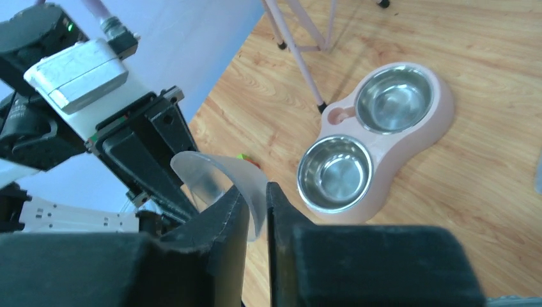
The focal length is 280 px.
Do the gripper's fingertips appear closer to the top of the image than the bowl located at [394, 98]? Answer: No.
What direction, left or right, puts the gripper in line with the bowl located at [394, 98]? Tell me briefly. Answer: That's right.
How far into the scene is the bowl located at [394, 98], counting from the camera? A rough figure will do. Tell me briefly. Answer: The bowl located at [394, 98] sits about 472 mm away.
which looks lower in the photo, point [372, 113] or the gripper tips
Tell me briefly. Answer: The gripper tips are lower in the photo.
